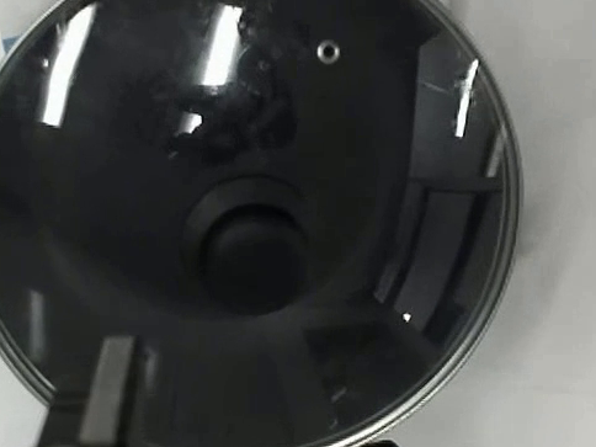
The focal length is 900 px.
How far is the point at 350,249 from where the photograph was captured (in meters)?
0.404

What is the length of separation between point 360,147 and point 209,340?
0.370ft

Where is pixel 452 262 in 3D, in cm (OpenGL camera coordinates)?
(6.8, -1.8, -40.7)

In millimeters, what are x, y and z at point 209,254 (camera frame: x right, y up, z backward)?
(-36, -12, -362)

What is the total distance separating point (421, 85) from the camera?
1.275 ft

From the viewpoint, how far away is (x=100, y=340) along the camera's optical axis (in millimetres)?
416

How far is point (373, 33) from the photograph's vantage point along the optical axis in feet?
1.251

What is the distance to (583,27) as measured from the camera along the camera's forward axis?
508 mm

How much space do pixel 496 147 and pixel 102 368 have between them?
286mm

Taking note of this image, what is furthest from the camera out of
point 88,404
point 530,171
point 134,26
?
point 530,171

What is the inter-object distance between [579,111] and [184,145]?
0.248 m

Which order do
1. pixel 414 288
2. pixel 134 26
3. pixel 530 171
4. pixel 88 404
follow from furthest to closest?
pixel 530 171 → pixel 414 288 → pixel 134 26 → pixel 88 404

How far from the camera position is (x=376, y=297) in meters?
0.413

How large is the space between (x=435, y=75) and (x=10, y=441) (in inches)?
13.53

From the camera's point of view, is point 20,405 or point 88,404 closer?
point 88,404

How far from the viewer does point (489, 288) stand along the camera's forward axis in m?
0.405

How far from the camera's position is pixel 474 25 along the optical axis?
1.632ft

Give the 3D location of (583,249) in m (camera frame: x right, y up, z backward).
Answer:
(0.167, -0.016, -0.550)

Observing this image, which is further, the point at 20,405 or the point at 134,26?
the point at 20,405

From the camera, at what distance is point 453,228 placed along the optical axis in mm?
403

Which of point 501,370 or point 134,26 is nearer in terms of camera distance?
point 134,26

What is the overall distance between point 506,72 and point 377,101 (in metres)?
0.148

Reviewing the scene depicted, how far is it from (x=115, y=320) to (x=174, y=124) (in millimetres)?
98
